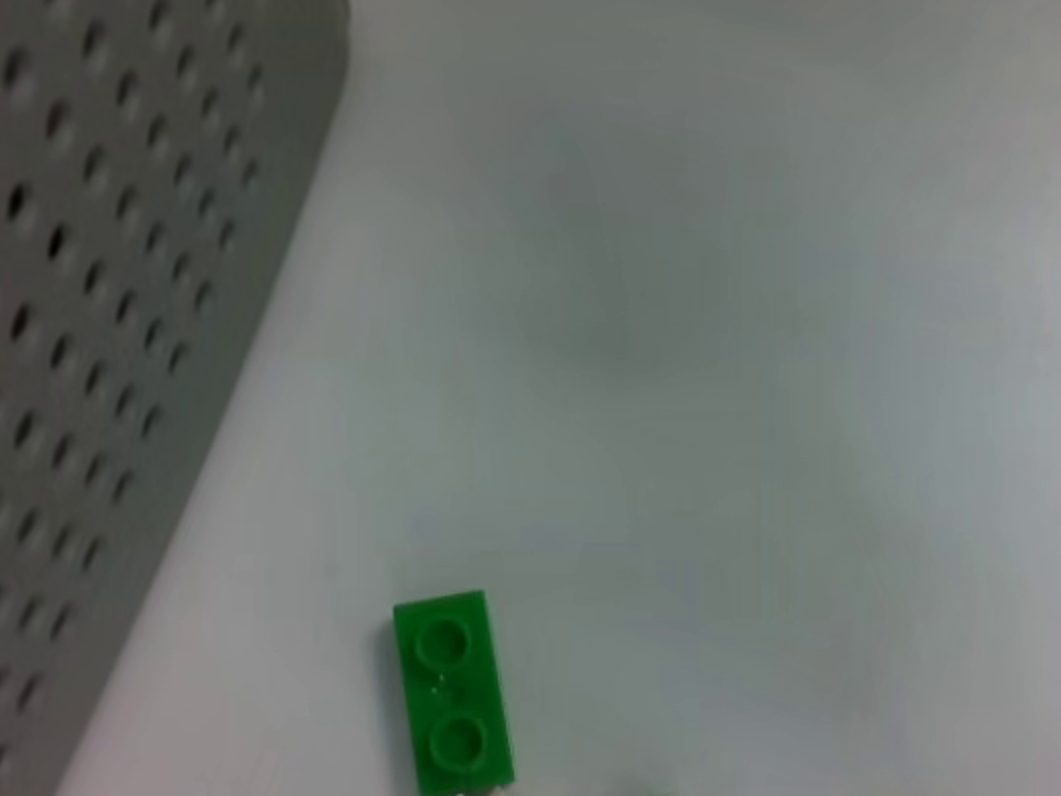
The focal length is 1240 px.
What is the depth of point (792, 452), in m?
0.22
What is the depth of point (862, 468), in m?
0.22
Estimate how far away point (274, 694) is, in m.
0.22
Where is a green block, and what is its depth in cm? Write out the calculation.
Position in the image: (443, 635)
Edges: (436, 599), (468, 790)
Apparent span = sqrt((468 - 436)^2 + (790 - 599)^2) = 194 px
Real span: about 3.2 cm
Depth = focal length * real span / apparent span = 1240 * 3.2 / 194 = 20.5 cm
